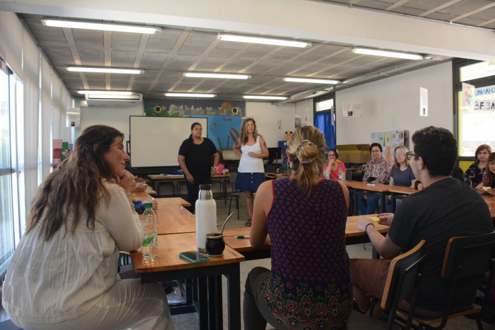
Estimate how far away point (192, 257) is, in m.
1.659
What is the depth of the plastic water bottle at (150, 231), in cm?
175.6
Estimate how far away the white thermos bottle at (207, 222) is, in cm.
177.9
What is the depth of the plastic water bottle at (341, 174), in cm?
548.8
